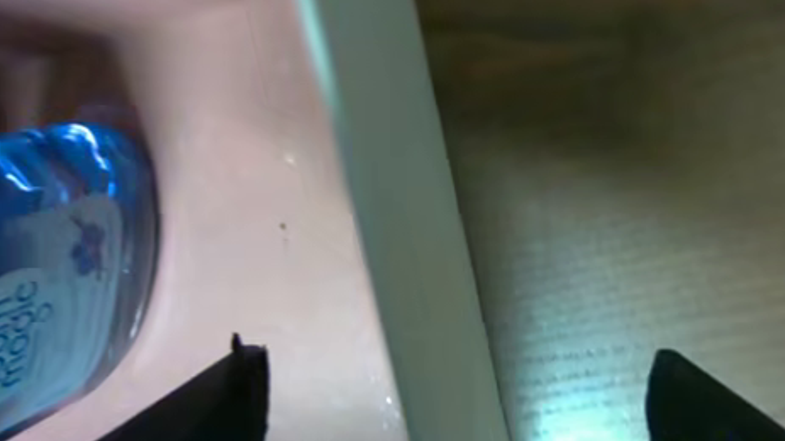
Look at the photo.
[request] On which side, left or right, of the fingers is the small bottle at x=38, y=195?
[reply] left
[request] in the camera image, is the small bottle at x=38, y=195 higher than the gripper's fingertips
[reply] yes
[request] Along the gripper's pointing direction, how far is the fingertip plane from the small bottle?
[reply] roughly 38 millimetres
